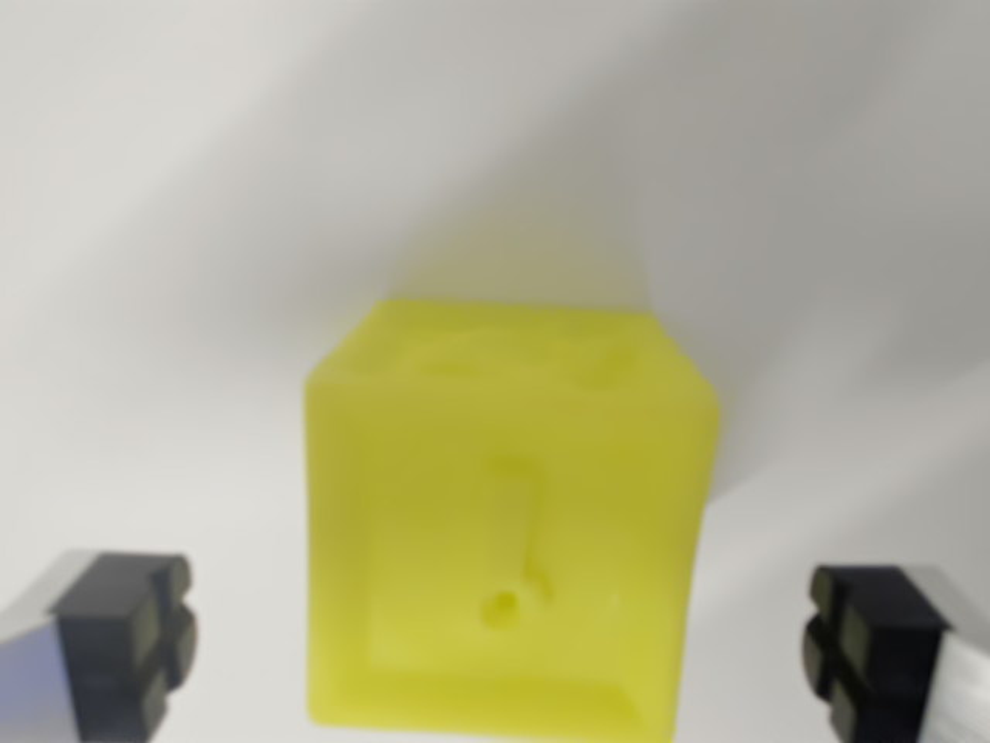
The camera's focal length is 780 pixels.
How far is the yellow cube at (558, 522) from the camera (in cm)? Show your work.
Real span ≈ 5.3 cm
Endpoints: (309, 508), (697, 531)
Apparent span = √((697 − 309)² + (531 − 508)²) = 389 px
Depth = focal length × real span ÷ apparent span = 780 × 5.3 ÷ 389 = 10.6 cm
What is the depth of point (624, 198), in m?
0.148
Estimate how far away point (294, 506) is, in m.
0.166
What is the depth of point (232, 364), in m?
0.157
